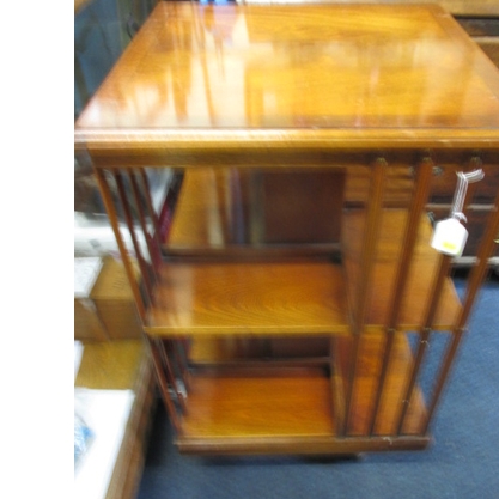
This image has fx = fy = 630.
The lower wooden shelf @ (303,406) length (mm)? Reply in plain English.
Roughly 424 mm at its longest.
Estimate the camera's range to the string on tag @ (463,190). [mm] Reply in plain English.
769 mm, roughly.
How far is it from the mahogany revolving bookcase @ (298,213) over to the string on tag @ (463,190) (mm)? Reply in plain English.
About 289 mm apart.
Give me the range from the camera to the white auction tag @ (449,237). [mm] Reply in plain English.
That's 786 mm.
